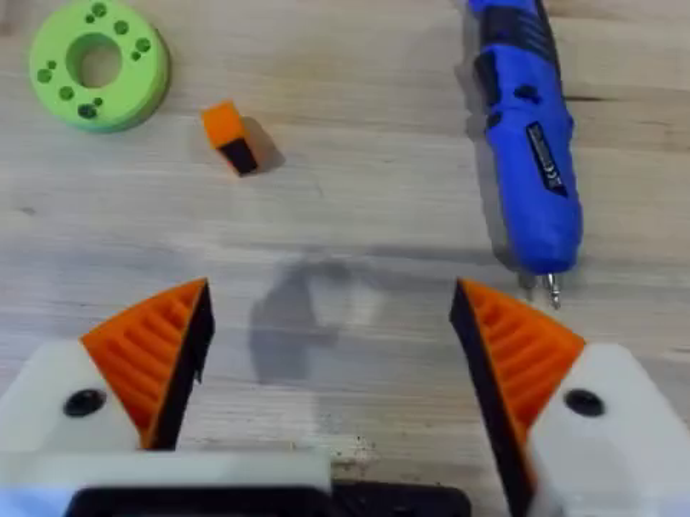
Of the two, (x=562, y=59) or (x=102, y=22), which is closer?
(x=102, y=22)

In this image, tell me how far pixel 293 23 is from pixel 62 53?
15.9 cm

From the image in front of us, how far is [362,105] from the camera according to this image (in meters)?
0.374

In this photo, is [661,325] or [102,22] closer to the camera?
[102,22]

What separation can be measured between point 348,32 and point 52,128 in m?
0.221

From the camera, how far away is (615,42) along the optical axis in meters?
0.384

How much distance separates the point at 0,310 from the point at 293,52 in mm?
276

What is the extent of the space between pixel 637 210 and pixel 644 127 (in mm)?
61

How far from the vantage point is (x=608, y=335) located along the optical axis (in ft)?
1.253

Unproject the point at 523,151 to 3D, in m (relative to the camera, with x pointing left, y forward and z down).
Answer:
(-0.114, 0.339, -0.068)

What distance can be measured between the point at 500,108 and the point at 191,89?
0.213 meters

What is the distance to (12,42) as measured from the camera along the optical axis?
1.186ft

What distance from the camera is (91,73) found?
0.361 meters

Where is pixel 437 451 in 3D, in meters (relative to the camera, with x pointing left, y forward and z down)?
(-0.065, 0.375, 0.136)

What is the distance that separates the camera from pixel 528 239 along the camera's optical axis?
0.343 meters

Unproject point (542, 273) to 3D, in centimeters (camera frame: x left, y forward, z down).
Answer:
(-13.0, 35.1, 1.0)

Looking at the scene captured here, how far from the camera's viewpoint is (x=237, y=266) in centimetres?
36.9

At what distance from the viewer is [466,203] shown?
37.8 centimetres

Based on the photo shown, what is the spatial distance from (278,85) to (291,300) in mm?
154

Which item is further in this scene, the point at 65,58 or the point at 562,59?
the point at 562,59

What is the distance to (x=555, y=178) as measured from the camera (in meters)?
0.336
